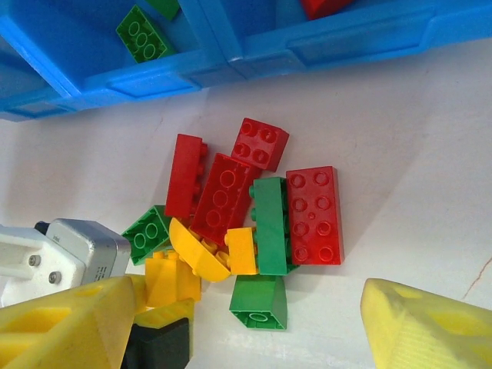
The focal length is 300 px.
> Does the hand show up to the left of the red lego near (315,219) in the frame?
Yes.
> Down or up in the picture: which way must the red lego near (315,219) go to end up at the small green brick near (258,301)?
down
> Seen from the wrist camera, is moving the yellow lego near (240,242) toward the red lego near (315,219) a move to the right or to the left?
right
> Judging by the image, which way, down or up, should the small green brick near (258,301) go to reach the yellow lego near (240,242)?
up
